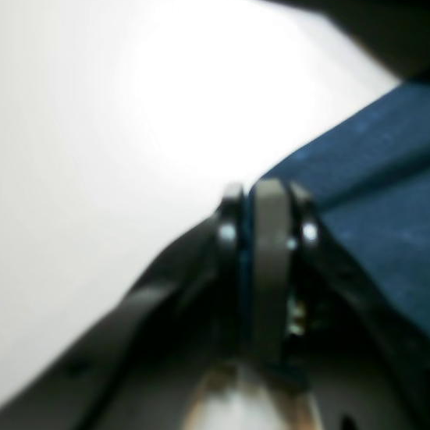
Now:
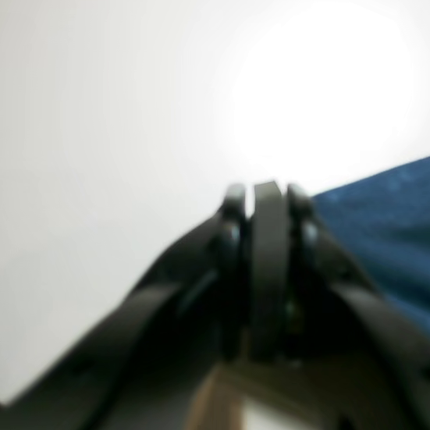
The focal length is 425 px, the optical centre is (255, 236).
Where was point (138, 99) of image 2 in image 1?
out of view
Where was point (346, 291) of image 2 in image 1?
on the gripper
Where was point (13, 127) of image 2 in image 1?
out of view
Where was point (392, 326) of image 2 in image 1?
on the gripper
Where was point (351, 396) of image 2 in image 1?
on the gripper
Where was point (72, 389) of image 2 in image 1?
on the gripper
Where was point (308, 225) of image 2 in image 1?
on the gripper
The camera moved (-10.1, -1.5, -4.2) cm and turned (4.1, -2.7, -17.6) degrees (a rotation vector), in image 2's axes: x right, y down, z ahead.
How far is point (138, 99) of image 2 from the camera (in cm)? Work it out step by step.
Match in image 1: out of view, so can't triangulate
Depth by eye ≈ 14.3 cm
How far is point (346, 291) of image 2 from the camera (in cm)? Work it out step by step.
Match in image 1: it moves with the camera, so can't triangulate
Depth by eye ≈ 8.1 cm
